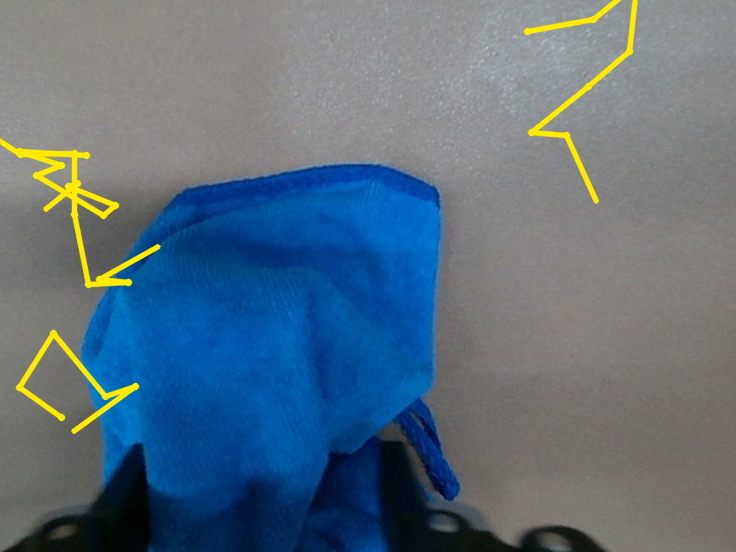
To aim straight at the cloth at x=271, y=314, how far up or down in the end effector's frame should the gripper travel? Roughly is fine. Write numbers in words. five centimetres up
